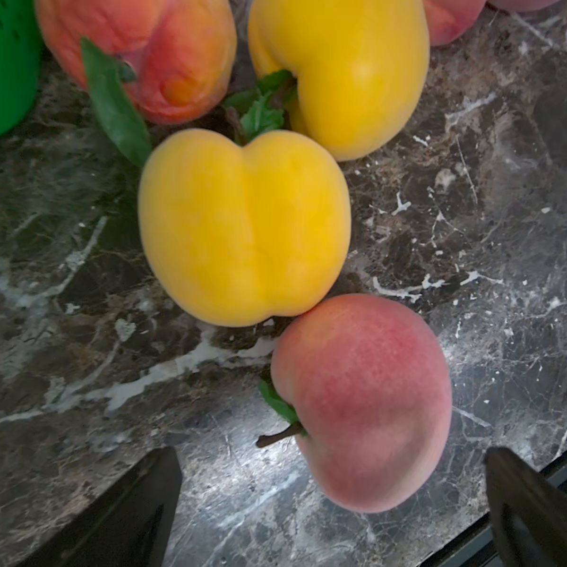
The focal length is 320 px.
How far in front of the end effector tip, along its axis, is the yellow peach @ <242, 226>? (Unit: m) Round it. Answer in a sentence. The approach depth from the fingertips to the yellow peach @ <242, 226> is about 0.04m.
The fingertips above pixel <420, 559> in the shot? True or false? True.
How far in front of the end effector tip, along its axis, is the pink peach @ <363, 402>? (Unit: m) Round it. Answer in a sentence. The approach depth from the fingertips to the pink peach @ <363, 402> is about 0.02m.
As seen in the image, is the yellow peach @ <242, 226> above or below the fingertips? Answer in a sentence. The yellow peach @ <242, 226> appears above the fingertips in the image.
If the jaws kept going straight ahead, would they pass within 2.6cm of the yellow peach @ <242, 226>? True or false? false
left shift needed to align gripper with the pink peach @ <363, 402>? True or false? false
